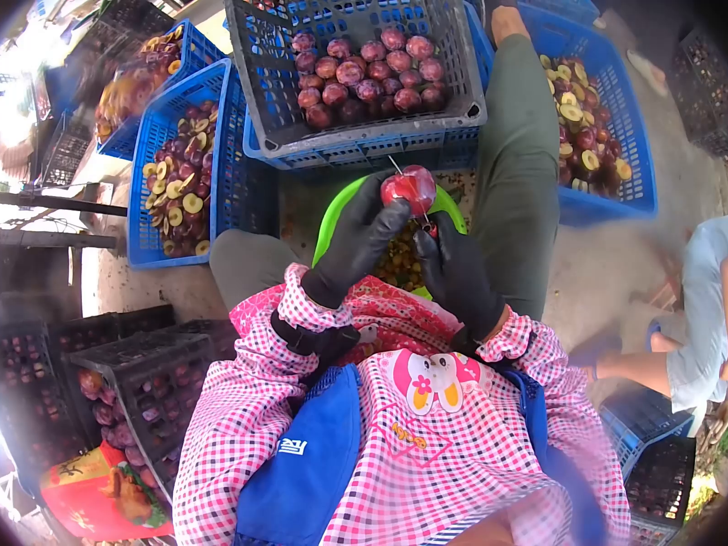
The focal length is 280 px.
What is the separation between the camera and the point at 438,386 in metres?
0.280

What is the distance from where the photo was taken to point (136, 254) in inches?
23.61

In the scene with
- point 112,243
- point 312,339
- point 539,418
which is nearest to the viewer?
point 539,418

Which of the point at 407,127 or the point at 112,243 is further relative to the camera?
the point at 112,243

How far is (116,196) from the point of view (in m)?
0.967

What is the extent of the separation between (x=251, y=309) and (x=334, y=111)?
0.417m

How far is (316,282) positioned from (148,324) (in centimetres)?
87.2

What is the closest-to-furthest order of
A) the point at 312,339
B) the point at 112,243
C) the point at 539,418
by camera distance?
the point at 539,418 → the point at 312,339 → the point at 112,243

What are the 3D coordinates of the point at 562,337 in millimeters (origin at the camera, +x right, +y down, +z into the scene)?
(602, 189, 670)

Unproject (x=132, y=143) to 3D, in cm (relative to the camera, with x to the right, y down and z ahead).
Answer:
(-85.1, -49.3, 68.2)

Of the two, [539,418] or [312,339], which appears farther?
[312,339]

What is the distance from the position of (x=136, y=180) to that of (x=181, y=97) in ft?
1.006

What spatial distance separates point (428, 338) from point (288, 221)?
0.597m

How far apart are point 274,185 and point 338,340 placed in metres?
0.601

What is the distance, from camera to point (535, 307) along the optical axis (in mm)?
365

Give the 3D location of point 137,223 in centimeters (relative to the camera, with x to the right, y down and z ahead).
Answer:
(-65.2, -14.9, 60.0)

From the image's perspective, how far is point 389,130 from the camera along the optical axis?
0.366m

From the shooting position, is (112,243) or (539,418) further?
(112,243)

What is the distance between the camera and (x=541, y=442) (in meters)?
0.175

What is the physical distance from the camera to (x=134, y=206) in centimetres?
59.0

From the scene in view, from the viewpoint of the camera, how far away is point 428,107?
1.513ft

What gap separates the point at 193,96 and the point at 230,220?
0.474 metres

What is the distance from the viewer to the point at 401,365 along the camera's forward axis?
292 mm
